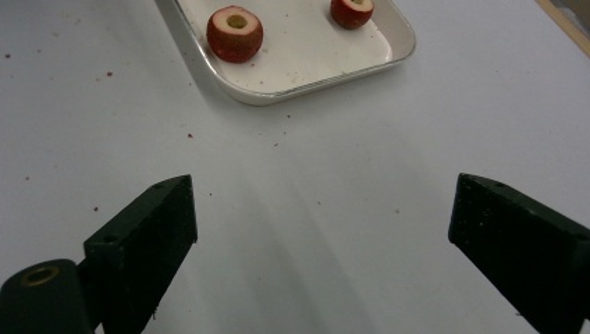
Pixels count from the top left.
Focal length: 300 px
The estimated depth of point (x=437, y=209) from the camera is 178 mm.
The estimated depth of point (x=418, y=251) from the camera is 163 mm.
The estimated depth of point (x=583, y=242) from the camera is 57 mm.
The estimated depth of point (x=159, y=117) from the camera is 154 mm.
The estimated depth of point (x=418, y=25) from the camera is 251 mm.
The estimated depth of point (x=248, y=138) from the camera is 163 mm.
